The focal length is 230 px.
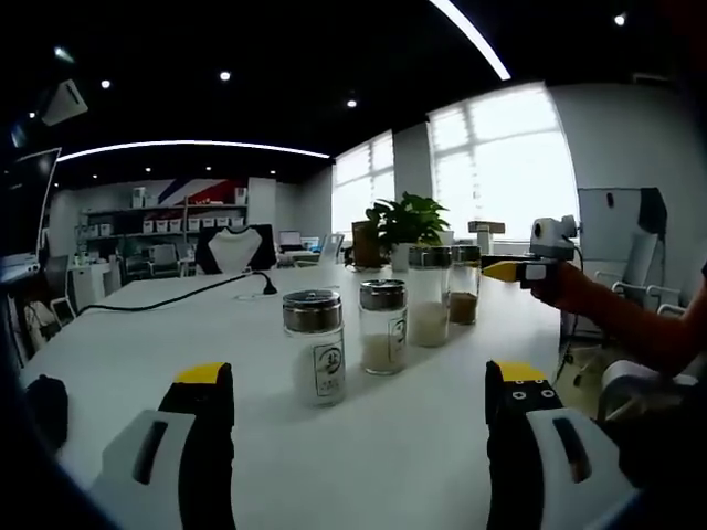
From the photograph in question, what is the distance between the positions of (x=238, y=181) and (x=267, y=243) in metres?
4.415

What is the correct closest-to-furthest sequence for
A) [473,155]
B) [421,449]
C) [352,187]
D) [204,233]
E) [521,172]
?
1. [421,449]
2. [204,233]
3. [521,172]
4. [473,155]
5. [352,187]

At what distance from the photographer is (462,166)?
234.1 cm

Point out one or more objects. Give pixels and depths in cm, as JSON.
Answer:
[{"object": "white table", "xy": [166, 331], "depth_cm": 25.6}]

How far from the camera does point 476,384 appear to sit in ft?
0.560

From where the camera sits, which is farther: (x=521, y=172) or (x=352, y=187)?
(x=352, y=187)

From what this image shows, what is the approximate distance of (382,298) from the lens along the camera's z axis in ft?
0.665

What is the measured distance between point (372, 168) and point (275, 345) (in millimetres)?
3669

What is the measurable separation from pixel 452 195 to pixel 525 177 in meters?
0.919

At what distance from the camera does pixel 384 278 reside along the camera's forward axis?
856 mm

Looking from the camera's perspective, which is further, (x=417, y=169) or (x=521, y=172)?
(x=417, y=169)

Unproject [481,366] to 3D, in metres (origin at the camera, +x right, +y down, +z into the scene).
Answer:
(0.125, 0.107, 0.203)

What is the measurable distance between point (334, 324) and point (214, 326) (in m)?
0.274

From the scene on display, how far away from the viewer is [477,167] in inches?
86.08

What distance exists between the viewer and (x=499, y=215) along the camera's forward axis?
2.062m

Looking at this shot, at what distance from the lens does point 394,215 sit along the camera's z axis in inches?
40.57

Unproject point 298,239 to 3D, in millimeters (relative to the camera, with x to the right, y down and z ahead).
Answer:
(-929, -373, 3375)

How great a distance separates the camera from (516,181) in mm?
1863
